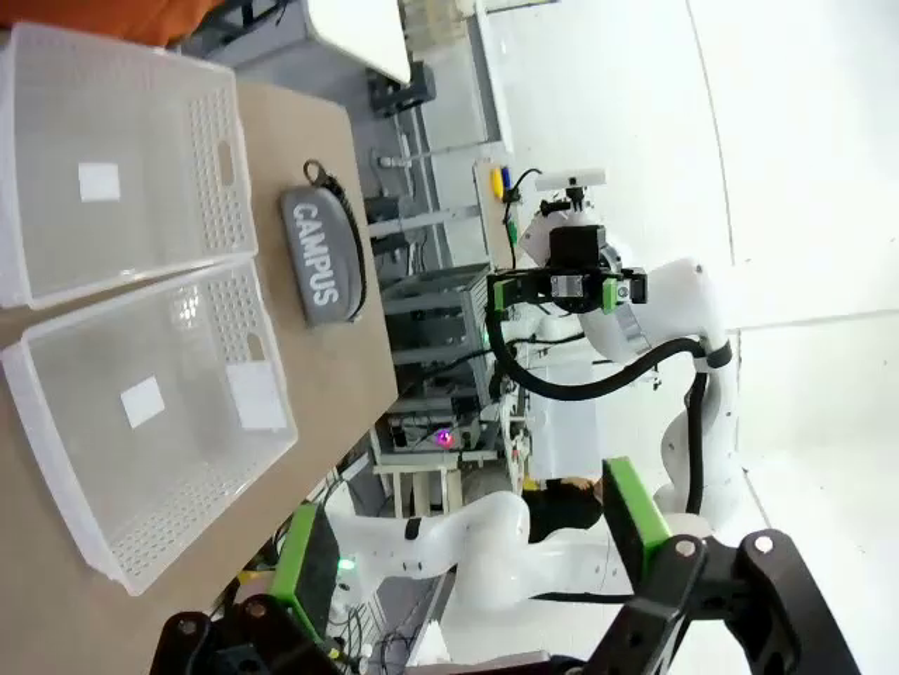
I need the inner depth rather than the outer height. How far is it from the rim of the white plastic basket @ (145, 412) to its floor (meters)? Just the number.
0.073
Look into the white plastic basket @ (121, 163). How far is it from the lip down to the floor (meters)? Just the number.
0.071
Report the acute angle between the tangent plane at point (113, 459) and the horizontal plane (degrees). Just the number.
1
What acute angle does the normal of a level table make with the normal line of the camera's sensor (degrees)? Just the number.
73
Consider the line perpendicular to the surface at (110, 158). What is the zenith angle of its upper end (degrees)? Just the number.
1
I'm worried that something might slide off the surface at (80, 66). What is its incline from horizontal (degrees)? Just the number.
79
